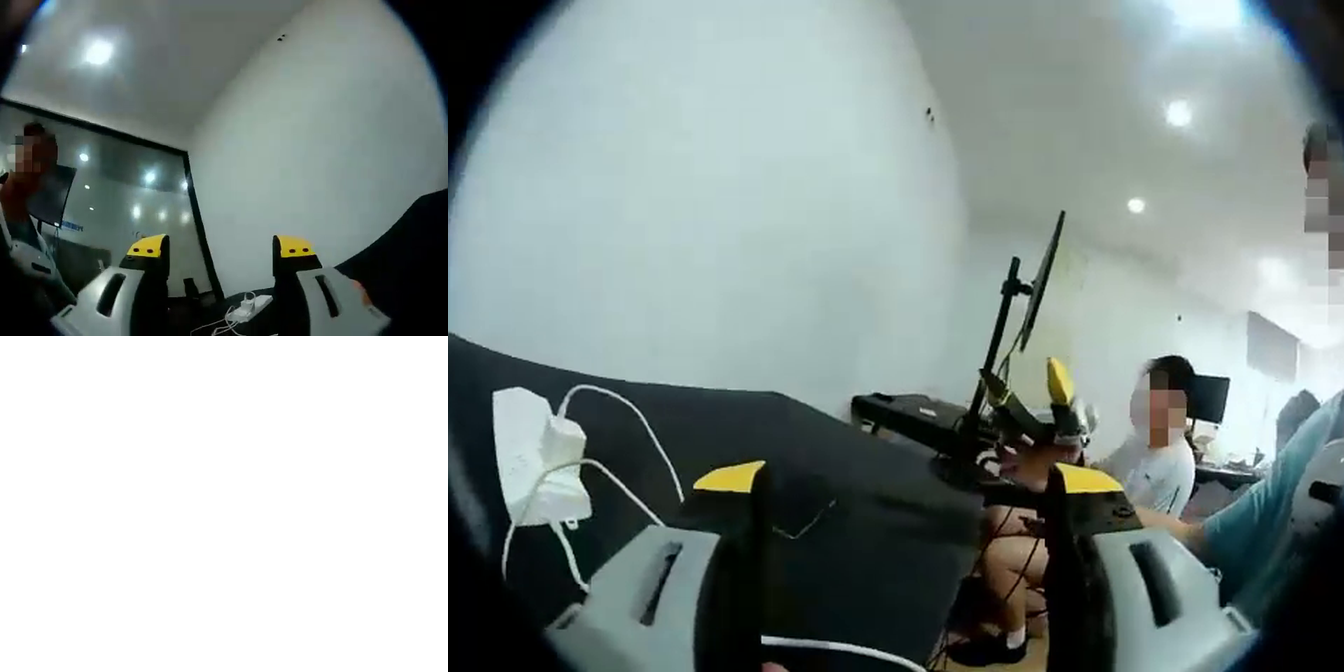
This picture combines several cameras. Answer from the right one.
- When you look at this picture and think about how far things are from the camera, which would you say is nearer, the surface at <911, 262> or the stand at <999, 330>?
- the stand at <999, 330>
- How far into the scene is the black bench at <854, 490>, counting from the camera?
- ~43 cm
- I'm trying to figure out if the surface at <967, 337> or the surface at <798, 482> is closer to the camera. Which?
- the surface at <798, 482>
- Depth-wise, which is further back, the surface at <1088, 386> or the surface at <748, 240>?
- the surface at <1088, 386>
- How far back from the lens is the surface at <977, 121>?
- ~152 cm
